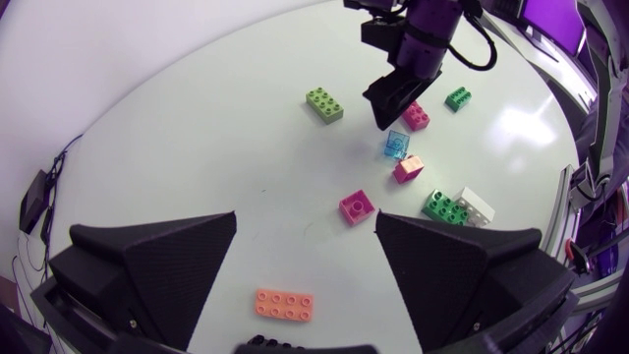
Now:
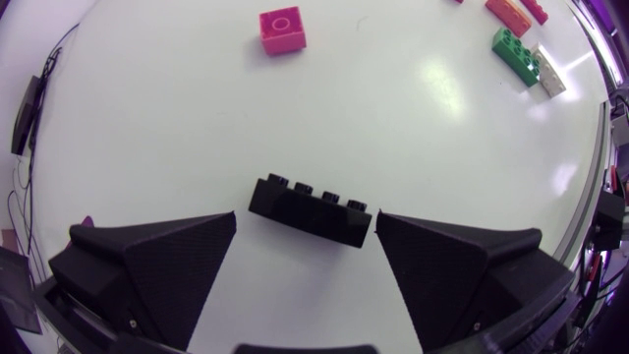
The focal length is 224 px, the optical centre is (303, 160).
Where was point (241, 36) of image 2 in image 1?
hidden
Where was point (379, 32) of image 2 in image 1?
[319, 237]
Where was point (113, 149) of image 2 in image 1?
hidden
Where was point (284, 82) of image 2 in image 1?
[257, 280]
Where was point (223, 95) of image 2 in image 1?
[220, 284]
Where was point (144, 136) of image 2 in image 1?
hidden
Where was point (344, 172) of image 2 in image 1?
[294, 331]
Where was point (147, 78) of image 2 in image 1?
hidden
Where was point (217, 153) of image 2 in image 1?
[222, 318]
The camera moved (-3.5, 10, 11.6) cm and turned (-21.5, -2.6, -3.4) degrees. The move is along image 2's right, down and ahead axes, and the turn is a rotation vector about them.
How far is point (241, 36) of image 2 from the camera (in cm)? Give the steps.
In image 1: hidden, so can't triangulate
Estimated depth ≈ 16.9 cm
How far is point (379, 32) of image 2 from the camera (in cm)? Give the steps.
In image 1: (319, 237)
Lens distortion: too large to triangulate
Estimated depth ≈ 15.8 cm
